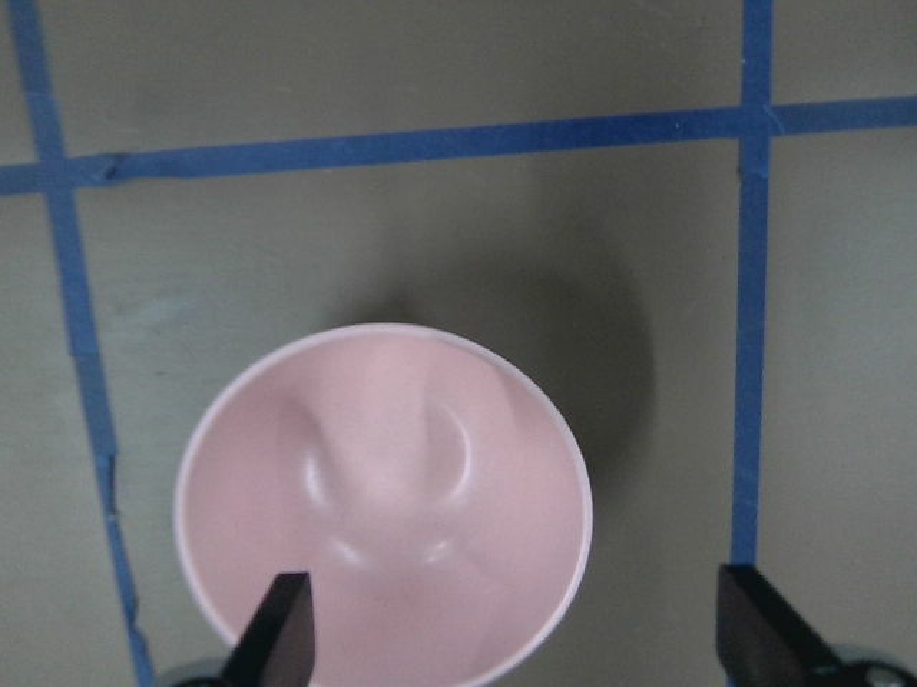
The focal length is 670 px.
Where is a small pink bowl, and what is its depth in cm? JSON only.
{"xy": [383, 458], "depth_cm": 23.4}
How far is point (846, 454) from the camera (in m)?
0.240
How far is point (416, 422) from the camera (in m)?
0.230
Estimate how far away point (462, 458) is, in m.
0.232
